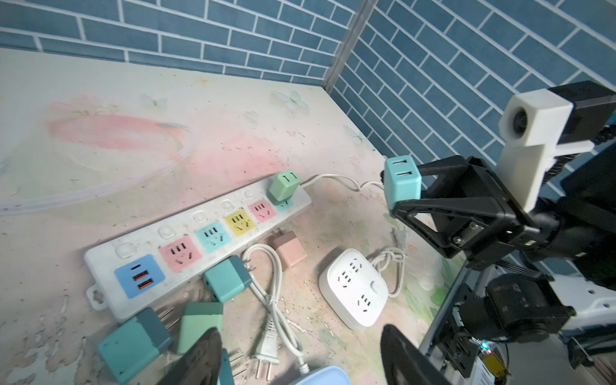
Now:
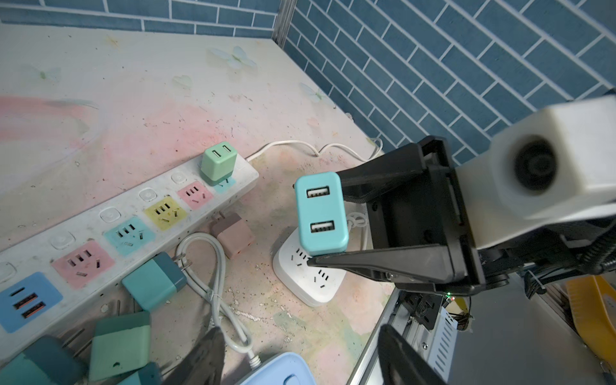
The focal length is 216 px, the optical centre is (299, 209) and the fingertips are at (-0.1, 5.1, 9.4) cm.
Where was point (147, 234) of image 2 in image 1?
[225, 237]
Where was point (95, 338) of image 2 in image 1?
[184, 317]
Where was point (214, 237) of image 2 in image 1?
[273, 249]
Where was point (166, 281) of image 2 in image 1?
[238, 280]
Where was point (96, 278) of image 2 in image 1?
[188, 266]
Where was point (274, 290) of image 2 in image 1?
[319, 307]
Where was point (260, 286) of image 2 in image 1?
[308, 301]
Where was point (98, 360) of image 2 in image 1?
[185, 336]
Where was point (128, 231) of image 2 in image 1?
[212, 232]
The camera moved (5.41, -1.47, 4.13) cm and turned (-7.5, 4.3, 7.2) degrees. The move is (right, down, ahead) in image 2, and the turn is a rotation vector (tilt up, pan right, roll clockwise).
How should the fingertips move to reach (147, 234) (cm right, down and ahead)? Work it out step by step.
Same point in image 1: (225, 237)
Lens distortion: small
Corrected for the turn = (225, 237) rotated by (7.5, -4.3, -7.2) degrees = (210, 219)
Disparity in x = 210 - 147 = 63 px
Pixels from centre = 210 - 299 = -89 px
Depth = (focal length * move right - pixels from centre * move ahead) / disparity = (216 * 5.41 - (-89) * 4.13) / 63 = (1168.56 - (-367.57)) / 63 = 1536.13 / 63 = 24.4 cm
Right of the camera: about -17.2 cm
Down from the camera: about 2.5 cm
Offset = (right, down, depth) - fingertips = (-17.2, 2.5, 24.4) - (-0.1, 5.1, 9.4) = (-17.1, -2.6, 15.0) cm
Between the fingers? no
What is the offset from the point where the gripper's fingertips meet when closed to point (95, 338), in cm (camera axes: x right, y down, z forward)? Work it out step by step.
Same point in image 1: (184, 317)
Lens distortion: small
Corrected for the turn = (184, 317) rotated by (7.5, -4.3, -7.2) degrees = (183, 301)
Disparity in x = 183 - 95 = 88 px
Pixels from centre = 183 - 299 = -116 px
Depth = (focal length * move right - pixels from centre * move ahead) / disparity = (216 * 5.41 - (-116) * 4.13) / 88 = (1168.56 - (-479.08)) / 88 = 1647.64 / 88 = 18.7 cm
Right of the camera: about -17.8 cm
Down from the camera: about 10.3 cm
Offset = (right, down, depth) - fingertips = (-17.8, 10.3, 18.7) - (-0.1, 5.1, 9.4) = (-17.7, 5.2, 9.3) cm
Between the fingers? no
